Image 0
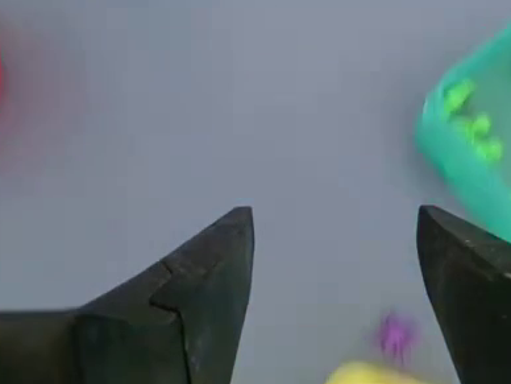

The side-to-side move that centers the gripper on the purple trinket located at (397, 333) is 51 mm right.
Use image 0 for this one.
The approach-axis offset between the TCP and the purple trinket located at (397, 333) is 109 mm.
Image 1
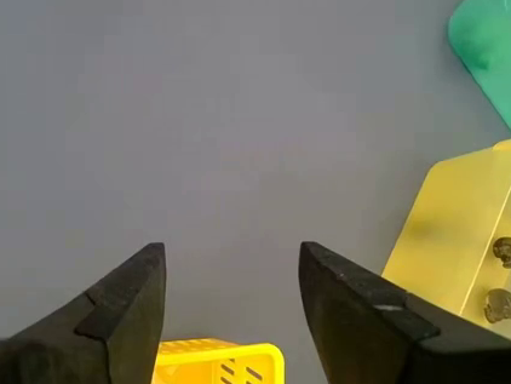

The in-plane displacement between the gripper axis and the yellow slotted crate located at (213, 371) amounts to 3 mm left and 118 mm down.
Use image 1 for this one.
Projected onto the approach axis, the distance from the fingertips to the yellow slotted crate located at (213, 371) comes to 78 mm.
